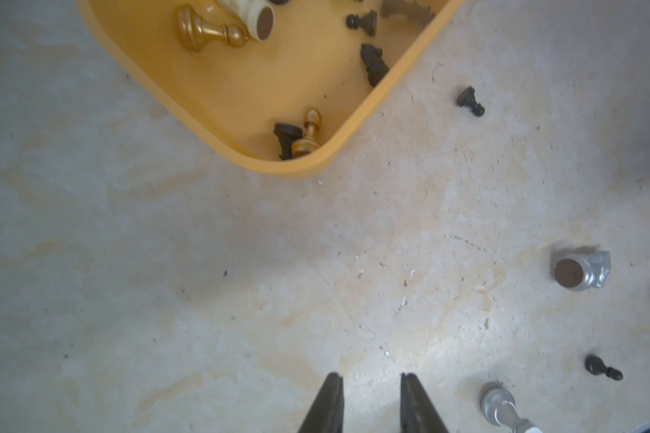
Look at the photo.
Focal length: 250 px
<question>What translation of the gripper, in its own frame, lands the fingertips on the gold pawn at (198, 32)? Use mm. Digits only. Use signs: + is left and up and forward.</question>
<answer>115, 126, 157</answer>
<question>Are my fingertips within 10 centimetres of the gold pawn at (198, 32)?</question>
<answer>Nope.</answer>
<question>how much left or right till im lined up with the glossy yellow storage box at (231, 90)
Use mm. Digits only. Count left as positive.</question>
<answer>100</answer>
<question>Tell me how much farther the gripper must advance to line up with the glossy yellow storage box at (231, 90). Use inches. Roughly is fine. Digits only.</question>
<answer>6</answer>
